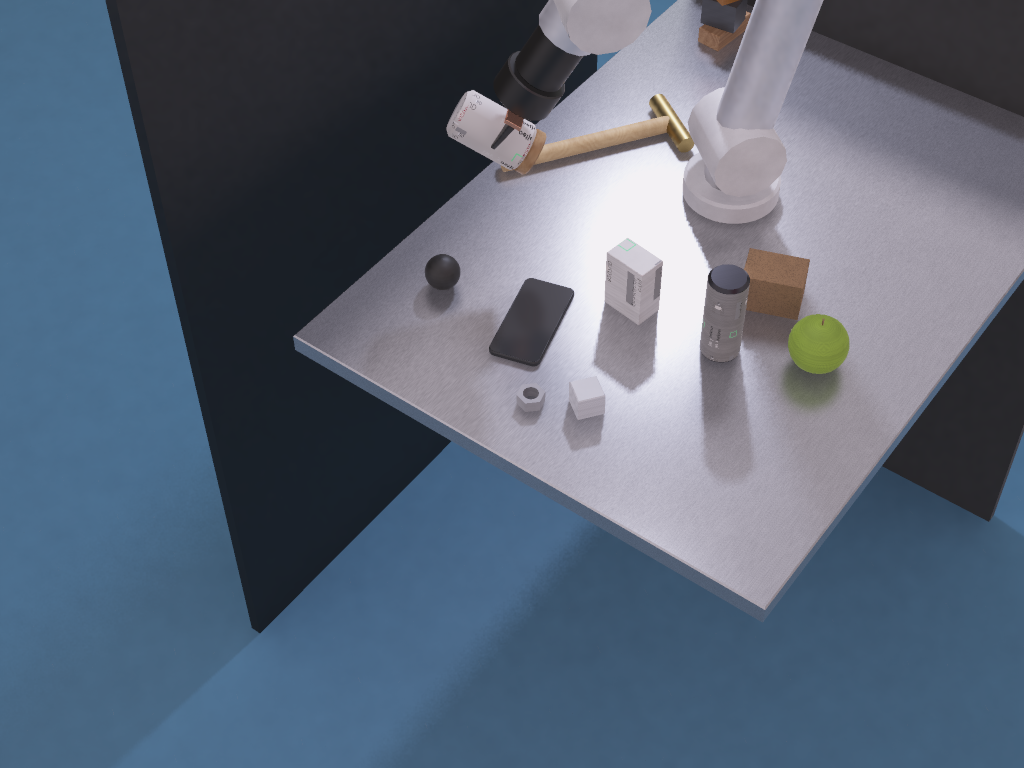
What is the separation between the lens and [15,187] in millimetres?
3685

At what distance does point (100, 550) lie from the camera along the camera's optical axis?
3008 millimetres

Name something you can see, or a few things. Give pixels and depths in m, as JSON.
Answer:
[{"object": "can", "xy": [724, 312], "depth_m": 2.025}, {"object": "block", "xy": [587, 397], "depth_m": 2.013}]

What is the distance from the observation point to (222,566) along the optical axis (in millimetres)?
2981

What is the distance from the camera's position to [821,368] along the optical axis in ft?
6.721

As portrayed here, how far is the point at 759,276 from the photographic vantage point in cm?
211.8

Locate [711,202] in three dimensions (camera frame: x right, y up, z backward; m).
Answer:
(0.279, 0.254, -2.255)

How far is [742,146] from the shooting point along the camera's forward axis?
217.6cm

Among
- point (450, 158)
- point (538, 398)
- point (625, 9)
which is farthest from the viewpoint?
point (450, 158)

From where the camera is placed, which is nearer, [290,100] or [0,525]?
[290,100]

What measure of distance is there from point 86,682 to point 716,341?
138.3cm

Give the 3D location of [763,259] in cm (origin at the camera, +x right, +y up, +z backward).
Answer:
(33.4, 16.5, -213.9)

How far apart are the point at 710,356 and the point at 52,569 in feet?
4.820

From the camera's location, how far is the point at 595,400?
2.016 m

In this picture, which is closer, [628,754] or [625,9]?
[625,9]

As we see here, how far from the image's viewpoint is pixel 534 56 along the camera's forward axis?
2002mm

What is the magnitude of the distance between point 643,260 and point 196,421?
1.397 metres

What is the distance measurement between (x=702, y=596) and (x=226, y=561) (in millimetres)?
880
